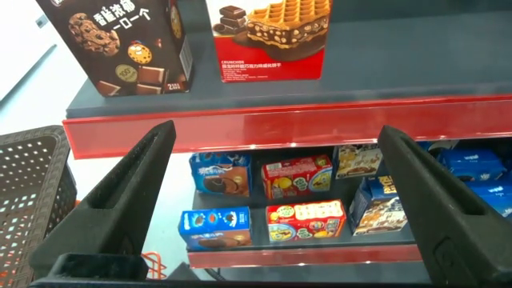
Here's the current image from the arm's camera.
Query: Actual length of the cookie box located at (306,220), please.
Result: about 130 millimeters
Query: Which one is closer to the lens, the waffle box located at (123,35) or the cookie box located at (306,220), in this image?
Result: the waffle box
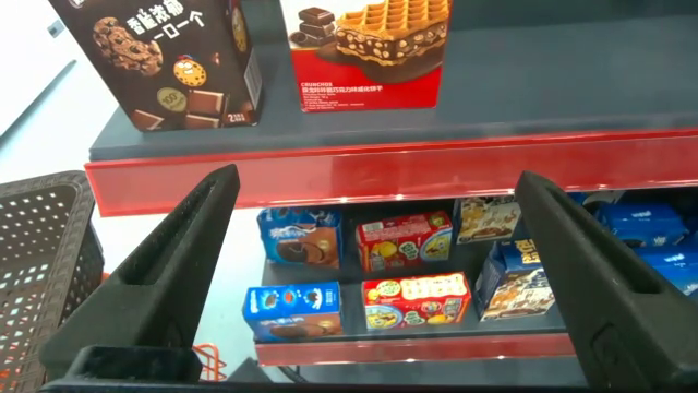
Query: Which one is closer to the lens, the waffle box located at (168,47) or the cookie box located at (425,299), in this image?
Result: the waffle box
